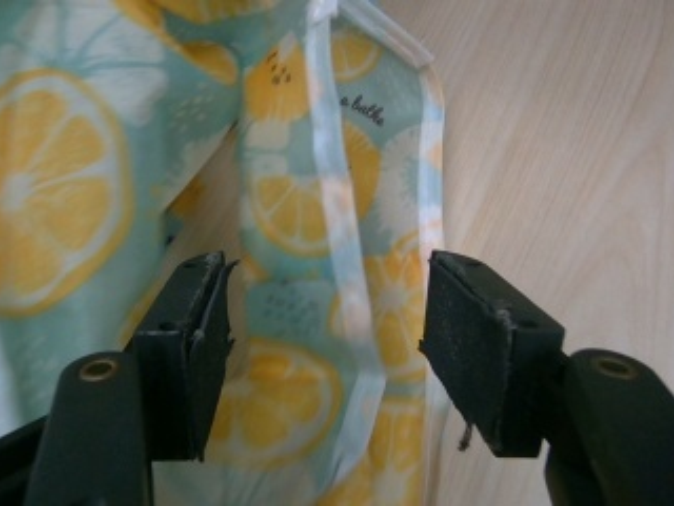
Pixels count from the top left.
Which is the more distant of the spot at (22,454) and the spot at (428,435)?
spot at (428,435)
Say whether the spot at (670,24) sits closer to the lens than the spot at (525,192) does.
No
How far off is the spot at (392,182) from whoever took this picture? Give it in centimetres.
17.3
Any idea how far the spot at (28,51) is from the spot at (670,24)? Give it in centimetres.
24.3
